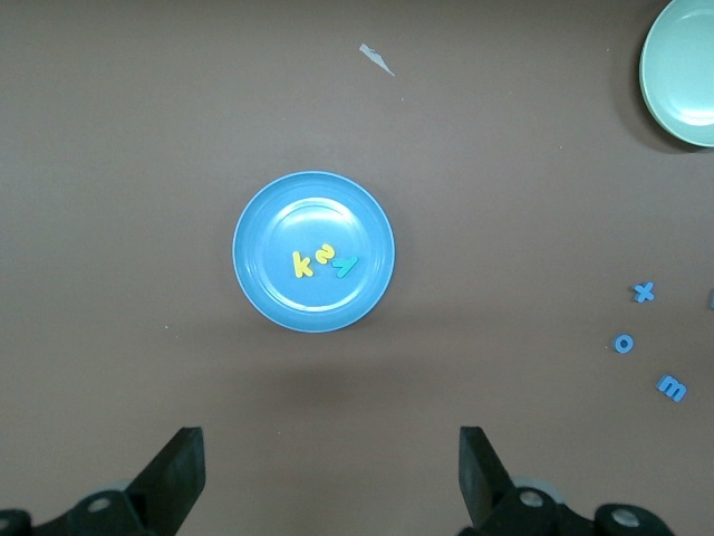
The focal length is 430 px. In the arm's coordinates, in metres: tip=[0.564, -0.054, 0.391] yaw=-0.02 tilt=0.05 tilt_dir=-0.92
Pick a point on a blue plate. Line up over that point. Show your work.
Blue plate: pixel (278, 223)
Spot straight below the gripper: (342, 282)
Offset right in the image: about -0.078 m
Offset up in the image: about 0.074 m
Image right, in the arm's axes = (cos(yaw), sin(yaw)) = (cos(-0.02), sin(-0.02)) = (1.000, -0.020)
Image up, in the arm's axes = (-sin(yaw), cos(yaw)) = (0.020, 1.000)
Move = offset right * image right + offset up * image up = -0.078 * (1.000, -0.020) + 0.074 * (0.020, 1.000) = (-0.077, 0.076) m
New position = tip + move = (0.564, -0.054) + (-0.077, 0.076) = (0.487, 0.022) m
Distance to move = sqrt((-0.077)^2 + 0.076^2) = 0.108 m
Lined up to begin with (within 0.02 m)? 0.108 >= 0.02, so no
